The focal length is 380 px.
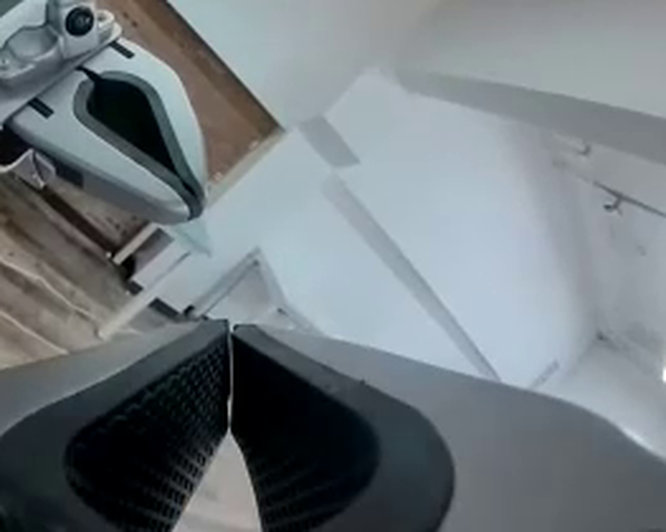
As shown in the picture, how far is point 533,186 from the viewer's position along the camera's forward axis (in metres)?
3.250

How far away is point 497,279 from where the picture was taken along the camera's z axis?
3.699 meters

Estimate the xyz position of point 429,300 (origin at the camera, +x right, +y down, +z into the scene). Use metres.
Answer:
(0.829, 0.306, 3.514)

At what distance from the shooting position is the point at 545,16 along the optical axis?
1410 mm

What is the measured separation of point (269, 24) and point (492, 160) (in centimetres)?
197.6

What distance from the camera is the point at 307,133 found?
6.947 feet

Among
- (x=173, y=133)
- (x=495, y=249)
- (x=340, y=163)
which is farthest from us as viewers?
(x=495, y=249)

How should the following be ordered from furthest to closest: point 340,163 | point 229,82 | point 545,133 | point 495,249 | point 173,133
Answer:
1. point 495,249
2. point 545,133
3. point 340,163
4. point 229,82
5. point 173,133

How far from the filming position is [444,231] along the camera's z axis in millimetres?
3055

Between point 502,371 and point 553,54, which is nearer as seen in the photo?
point 553,54

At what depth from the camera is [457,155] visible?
8.863ft

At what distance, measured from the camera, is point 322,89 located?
2080 mm

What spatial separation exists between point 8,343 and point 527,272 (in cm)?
410.9

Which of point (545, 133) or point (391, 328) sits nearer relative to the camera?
point (545, 133)

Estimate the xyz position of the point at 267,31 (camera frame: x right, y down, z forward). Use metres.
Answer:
(-0.307, -1.236, 1.770)

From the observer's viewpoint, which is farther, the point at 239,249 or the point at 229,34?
the point at 239,249

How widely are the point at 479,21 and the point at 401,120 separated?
0.710m

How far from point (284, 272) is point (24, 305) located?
68.13 inches

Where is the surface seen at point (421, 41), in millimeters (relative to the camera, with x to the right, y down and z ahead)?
(565, -1218, 1964)

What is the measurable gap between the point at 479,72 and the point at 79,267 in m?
2.241

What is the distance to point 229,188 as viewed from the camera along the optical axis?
212.9 centimetres

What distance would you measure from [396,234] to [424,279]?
1.944 feet

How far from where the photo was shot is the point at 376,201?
8.623 feet
